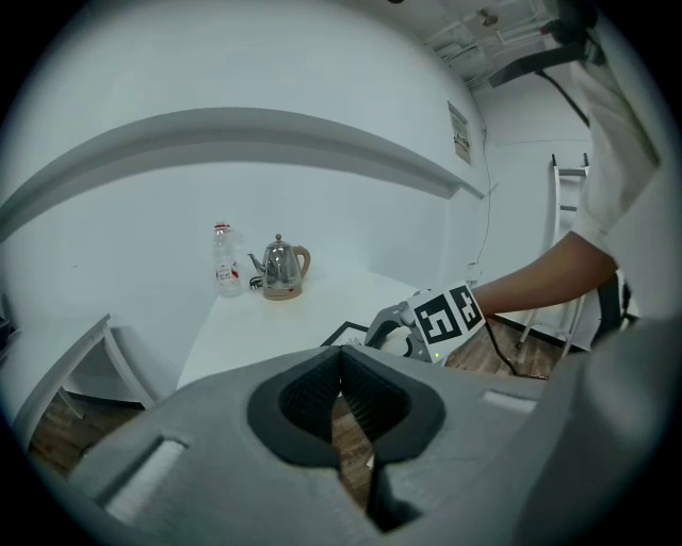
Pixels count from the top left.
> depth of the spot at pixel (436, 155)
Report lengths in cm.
82.0 cm
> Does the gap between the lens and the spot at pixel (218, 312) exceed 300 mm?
yes
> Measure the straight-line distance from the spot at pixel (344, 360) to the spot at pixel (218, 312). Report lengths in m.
0.559 m
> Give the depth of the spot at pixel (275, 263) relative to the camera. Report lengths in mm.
578 mm
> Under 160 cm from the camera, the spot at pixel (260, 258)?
yes
